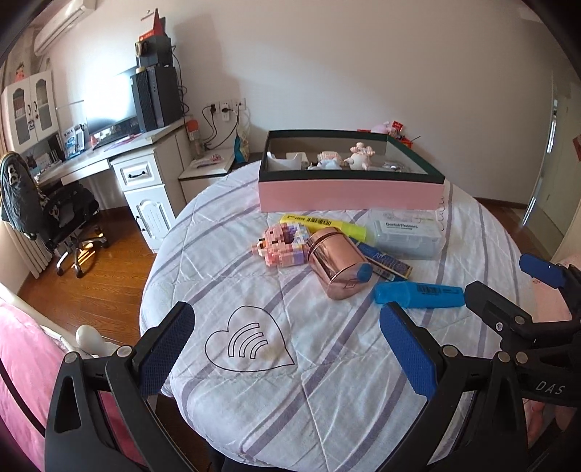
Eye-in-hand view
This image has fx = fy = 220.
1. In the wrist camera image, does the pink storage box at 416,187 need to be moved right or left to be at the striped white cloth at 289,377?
Left
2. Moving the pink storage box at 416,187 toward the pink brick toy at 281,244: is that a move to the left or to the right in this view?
Left
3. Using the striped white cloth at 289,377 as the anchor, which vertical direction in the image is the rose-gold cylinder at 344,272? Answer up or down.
Up
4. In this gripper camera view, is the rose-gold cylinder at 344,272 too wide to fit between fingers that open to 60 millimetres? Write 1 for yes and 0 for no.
0
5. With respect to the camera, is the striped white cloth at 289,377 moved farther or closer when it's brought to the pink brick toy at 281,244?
Farther
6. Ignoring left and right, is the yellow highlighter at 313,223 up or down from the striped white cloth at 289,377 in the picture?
Up
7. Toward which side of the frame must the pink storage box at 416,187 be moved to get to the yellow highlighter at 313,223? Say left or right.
Left
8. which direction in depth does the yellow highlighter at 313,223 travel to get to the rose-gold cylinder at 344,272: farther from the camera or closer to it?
Closer
